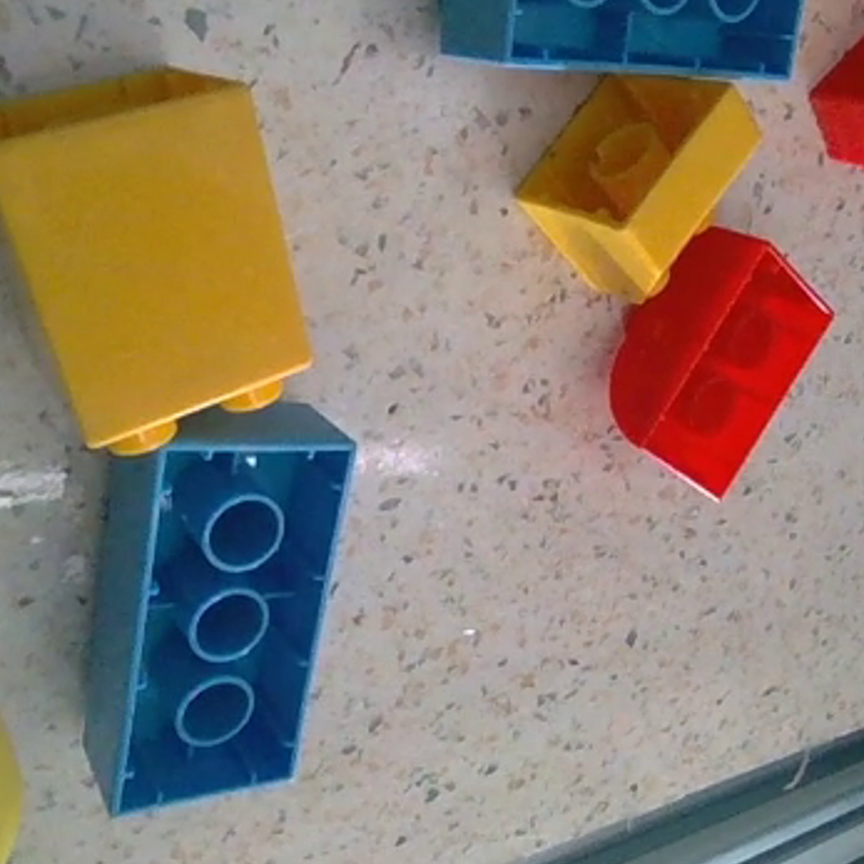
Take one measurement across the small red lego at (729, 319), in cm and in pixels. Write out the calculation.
Actual size ≈ 4.6 cm
Edge pixels: (648, 449), (774, 249)
Size in pixels = √((774 - 648)² + (449 - 249)²) = 236 px
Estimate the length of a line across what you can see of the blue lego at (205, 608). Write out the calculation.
Actual size ≈ 3.5 cm
Edge pixels: (99, 595), (319, 623)
Size in pixels = √((319 - 99)² + (623 - 595)²) = 222 px
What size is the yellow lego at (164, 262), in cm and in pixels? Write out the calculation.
Actual size ≈ 4.5 cm
Edge pixels: (94, 85), (221, 404)
Size in pixels = √((221 - 94)² + (404 - 85)²) = 343 px
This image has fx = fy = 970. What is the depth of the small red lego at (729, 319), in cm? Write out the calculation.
Depth = focal length · actual size / size in pixels = 970 · 4.6 / 236 = 18.9 cm
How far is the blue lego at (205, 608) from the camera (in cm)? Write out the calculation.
Depth = focal length · actual size / size in pixels = 970 · 3.5 / 222 = 15.3 cm
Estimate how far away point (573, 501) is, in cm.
21.8
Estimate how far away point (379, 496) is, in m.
0.188
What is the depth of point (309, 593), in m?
0.159
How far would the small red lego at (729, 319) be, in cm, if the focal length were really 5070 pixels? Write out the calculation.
Depth = focal length · actual size / size in pixels = 5070 · 4.6 / 236 = 98.8 cm
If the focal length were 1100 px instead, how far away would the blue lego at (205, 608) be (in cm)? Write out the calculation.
Depth = focal length · actual size / size in pixels = 1100 · 3.5 / 222 = 17.3 cm
